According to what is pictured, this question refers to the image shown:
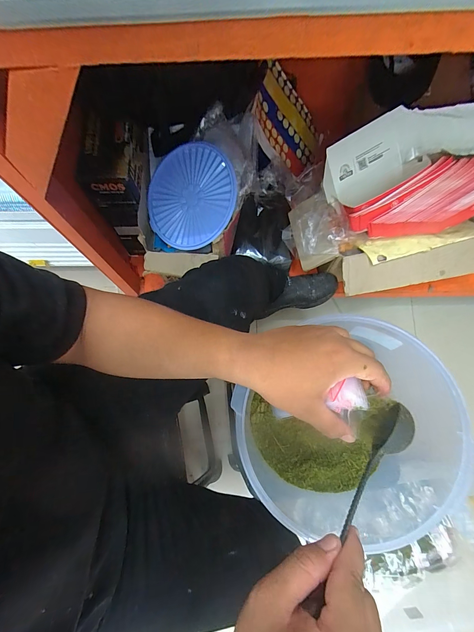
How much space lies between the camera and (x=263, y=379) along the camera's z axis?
0.797ft

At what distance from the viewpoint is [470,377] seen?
104.7cm

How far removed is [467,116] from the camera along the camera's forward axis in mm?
751

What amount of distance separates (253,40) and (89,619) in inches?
25.21

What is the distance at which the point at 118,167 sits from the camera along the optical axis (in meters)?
0.68

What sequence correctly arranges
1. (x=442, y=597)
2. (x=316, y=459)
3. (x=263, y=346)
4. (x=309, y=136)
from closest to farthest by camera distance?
(x=263, y=346)
(x=316, y=459)
(x=442, y=597)
(x=309, y=136)

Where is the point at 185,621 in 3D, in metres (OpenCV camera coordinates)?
(-0.078, 0.462, 0.349)

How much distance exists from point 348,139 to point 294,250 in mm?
290

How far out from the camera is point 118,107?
2.362 feet

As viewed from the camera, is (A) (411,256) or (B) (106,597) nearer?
(B) (106,597)

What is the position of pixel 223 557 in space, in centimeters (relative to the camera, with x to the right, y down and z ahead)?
(-2.1, 37.0, 36.8)

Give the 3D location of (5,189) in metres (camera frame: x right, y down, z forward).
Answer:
(-0.690, -0.360, 0.871)

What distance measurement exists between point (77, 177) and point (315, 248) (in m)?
0.59

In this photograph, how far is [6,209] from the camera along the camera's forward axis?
0.86 meters

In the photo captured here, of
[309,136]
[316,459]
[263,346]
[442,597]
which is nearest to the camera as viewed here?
[263,346]

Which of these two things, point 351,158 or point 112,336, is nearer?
point 112,336

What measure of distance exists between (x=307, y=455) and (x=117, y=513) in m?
0.28

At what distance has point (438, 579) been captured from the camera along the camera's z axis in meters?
0.69

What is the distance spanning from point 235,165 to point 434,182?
1.517ft

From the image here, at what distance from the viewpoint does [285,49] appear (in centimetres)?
30.1

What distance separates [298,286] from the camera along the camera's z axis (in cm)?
84.8

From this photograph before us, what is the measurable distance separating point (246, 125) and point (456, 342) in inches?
41.71
